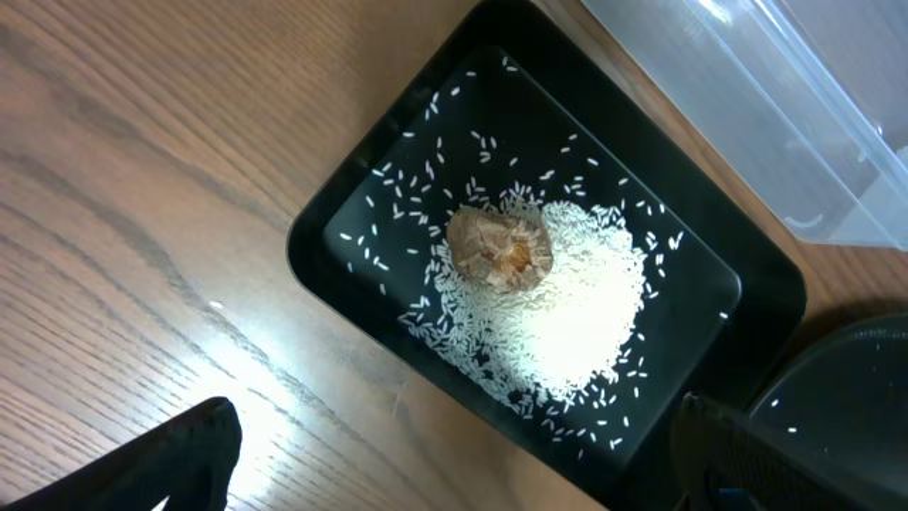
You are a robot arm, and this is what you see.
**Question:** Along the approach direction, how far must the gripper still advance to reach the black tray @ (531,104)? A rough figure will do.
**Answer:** 0.22 metres.

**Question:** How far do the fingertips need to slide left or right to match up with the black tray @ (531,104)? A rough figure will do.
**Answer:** 0.05 metres right.

